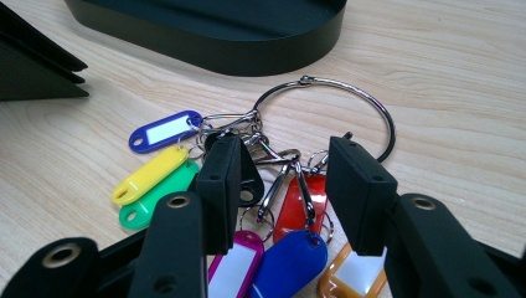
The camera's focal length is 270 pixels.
**Looking through the camera, which side of the red tag at column 290, row 220 does the blue tag at column 159, row 133 not sit on, left or right?**
right

**If we want the red tag at column 290, row 220 and the yellow tag at column 139, row 183 less likely to touch, which way should the red tag at column 290, row 220 be nudged sideways in the picture, right or left?**
right

**In pixel coordinates with the origin at the top-left and y increasing downward, which has the larger y value: the yellow tag at column 139, row 183 or the blue tag at column 159, row 133?**
the yellow tag

**Sorting by position in the frame with the highest in the image listed first, which of the blue tag at column 159, row 133 or the red tag at column 290, row 220 comes first?**
the blue tag

